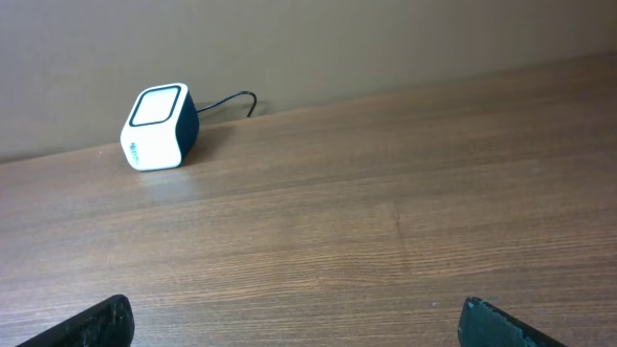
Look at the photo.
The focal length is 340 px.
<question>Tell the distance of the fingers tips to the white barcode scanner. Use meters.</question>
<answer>0.441 m</answer>
